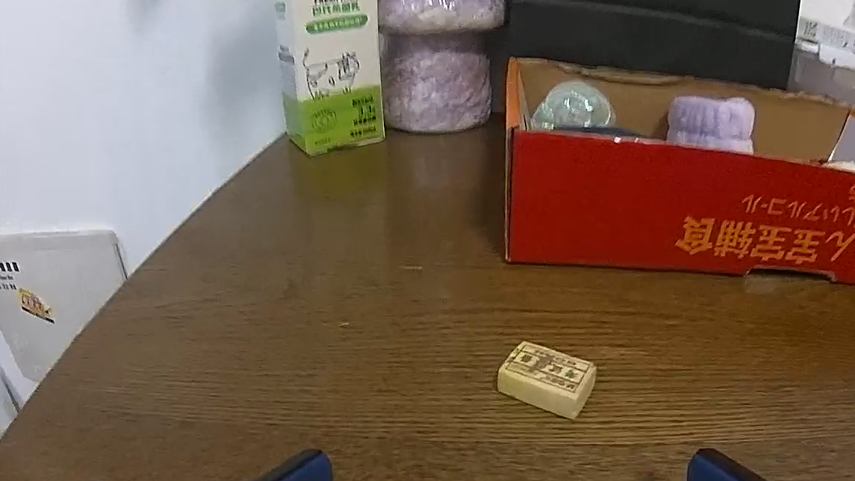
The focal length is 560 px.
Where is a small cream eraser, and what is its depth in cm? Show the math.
Location: (548, 379)
Opposite edges: (502, 364), (590, 394)
Apparent size = √((590 − 502)² + (394 − 364)²) = 93 px
Real size ≈ 3.3 cm
Depth = focal length × real size ÷ apparent size = 560 × 3.3 ÷ 93 = 19.9 cm
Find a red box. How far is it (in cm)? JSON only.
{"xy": [597, 201], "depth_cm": 25.8}
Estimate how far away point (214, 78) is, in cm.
53.7
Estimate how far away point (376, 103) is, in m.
0.432
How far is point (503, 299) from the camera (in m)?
0.257
